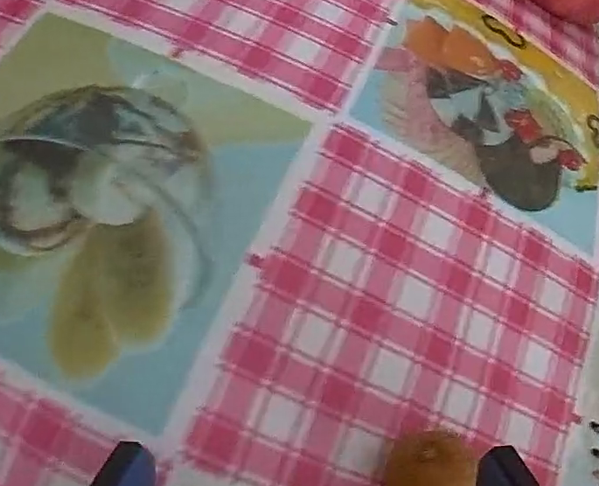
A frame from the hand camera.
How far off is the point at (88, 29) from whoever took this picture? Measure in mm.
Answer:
177
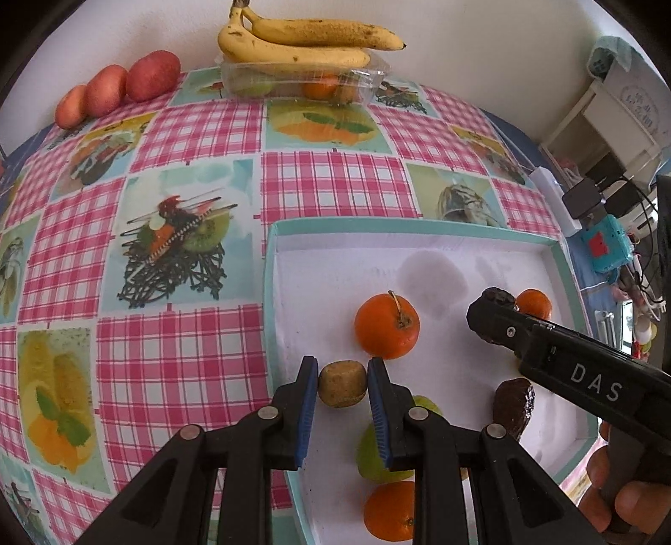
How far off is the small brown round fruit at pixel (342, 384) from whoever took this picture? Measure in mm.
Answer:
109
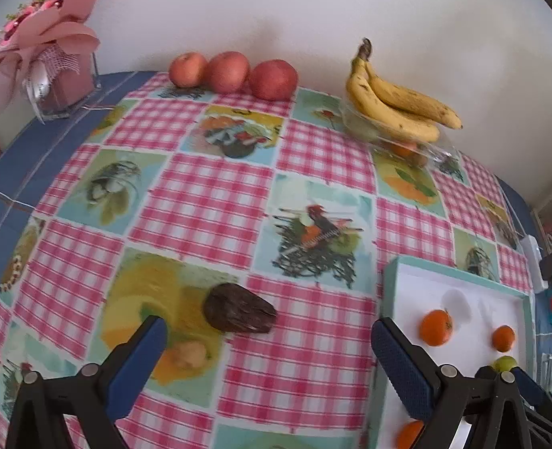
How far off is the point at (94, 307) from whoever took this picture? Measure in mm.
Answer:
164
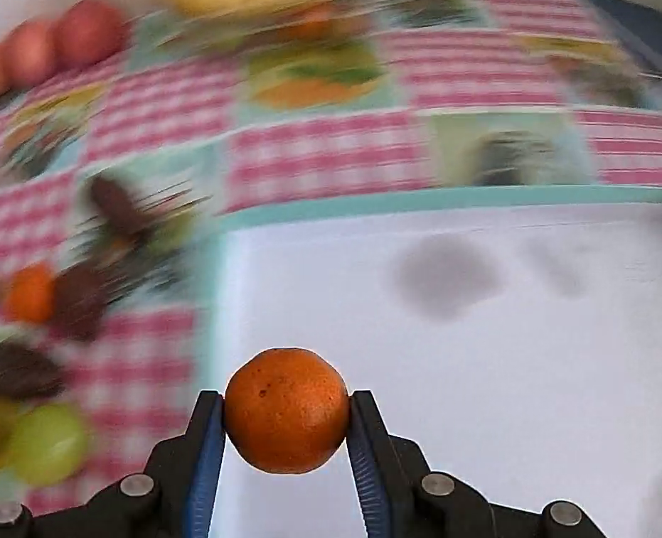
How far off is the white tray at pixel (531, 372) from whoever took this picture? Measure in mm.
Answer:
195
